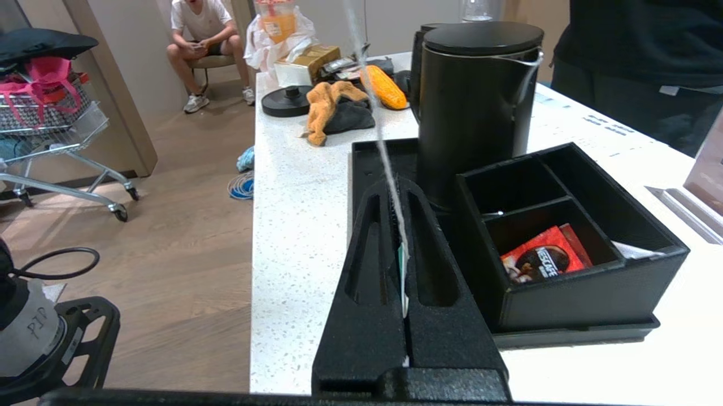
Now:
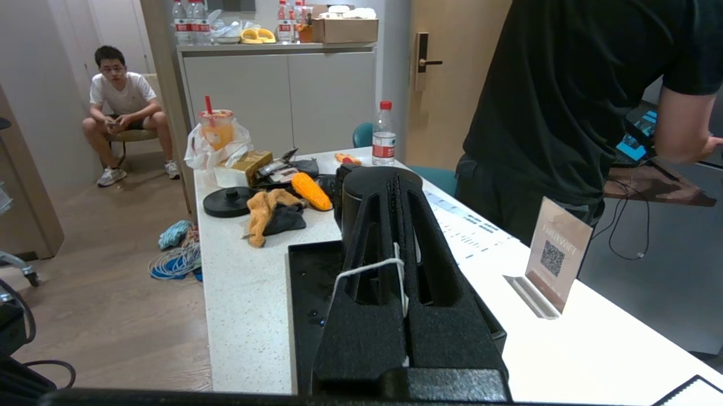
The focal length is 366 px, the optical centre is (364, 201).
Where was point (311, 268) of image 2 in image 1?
[379, 168]
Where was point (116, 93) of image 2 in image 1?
[194, 17]
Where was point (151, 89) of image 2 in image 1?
[226, 11]
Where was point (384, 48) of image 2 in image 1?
out of view
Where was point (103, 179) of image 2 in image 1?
[189, 105]
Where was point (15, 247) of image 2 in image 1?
[118, 165]
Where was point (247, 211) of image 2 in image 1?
[308, 107]
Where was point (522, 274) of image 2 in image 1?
[678, 185]
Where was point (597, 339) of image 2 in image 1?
out of view
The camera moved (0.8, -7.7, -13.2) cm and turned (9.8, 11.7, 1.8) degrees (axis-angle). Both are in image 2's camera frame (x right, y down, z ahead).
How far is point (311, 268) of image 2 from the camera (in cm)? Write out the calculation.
Same point in image 1: (379, 168)
Lens distortion: small
Without the rotation = (379, 168) rotated by (-9.8, -11.7, -1.8) degrees = (303, 232)
Shift in y = 232 - 268 = -36 px
Pixels from centre = 232 - 201 = 31 px
Depth = (focal length · move down - pixels from centre · move ahead) / shift = (366 · (-7.7) - 31 · (-13.2)) / (-36) = (-2818.2 - (-409.2)) / (-36) = -2409 / (-36) = 66.9 cm
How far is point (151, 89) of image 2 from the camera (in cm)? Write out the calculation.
Same point in image 1: (226, 11)
Lens distortion: small
Without the rotation = (226, 11) rotated by (-9.8, -11.7, -1.8) degrees = (141, 75)
Shift in y = 75 - 89 = -14 px
Pixels from centre = 75 - 201 = -126 px
Depth = (focal length · move down - pixels from centre · move ahead) / shift = (366 · (-7.7) - (-126) · (-13.2)) / (-14) = (-2818.2 - 1663.2) / (-14) = -4481.4 / (-14) = 320.1 cm
